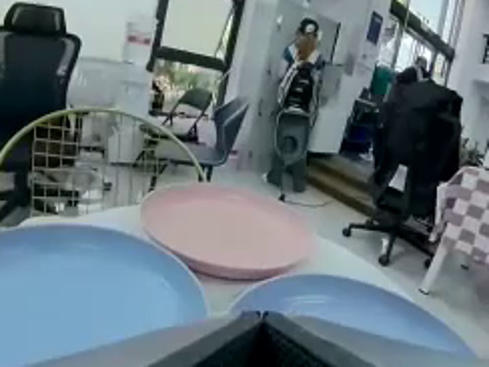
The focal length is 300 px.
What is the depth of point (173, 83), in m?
3.14
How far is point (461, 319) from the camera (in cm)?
134.9
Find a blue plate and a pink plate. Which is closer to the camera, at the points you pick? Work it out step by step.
Blue plate: at (15, 299), depth ≈ 21.7 cm
Pink plate: at (233, 235), depth ≈ 43.3 cm
Depths: 21.7 < 43.3
Closer to the camera: blue plate
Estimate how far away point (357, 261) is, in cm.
44.1
